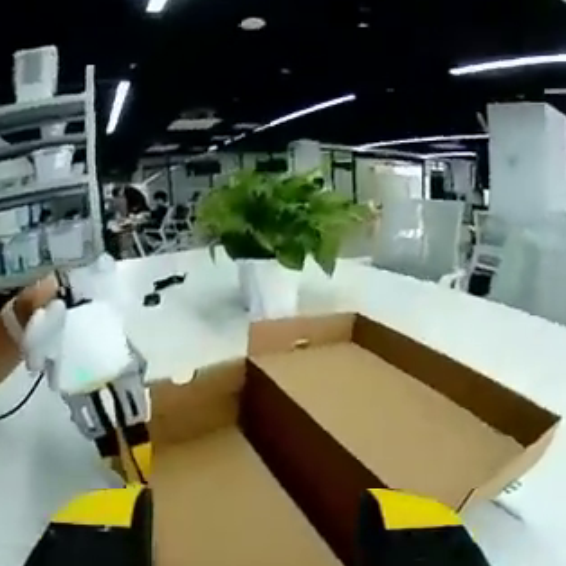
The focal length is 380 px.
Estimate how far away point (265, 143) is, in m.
5.334
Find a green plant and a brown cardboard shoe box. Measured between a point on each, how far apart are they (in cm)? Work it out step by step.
Green plant: pixel (282, 217), depth: about 76.3 cm
Brown cardboard shoe box: pixel (339, 406), depth: about 33.0 cm
Offset in the image plane: about 29.4 cm
Depth offset = 76.3 - 33.0 = 43.3 cm
Total distance = sqrt(offset in the image plane^2 + depth offset^2) = sqrt(29.4^2 + 43.3^2) = 52.3 cm
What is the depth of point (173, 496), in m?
0.349
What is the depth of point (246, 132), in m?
5.179
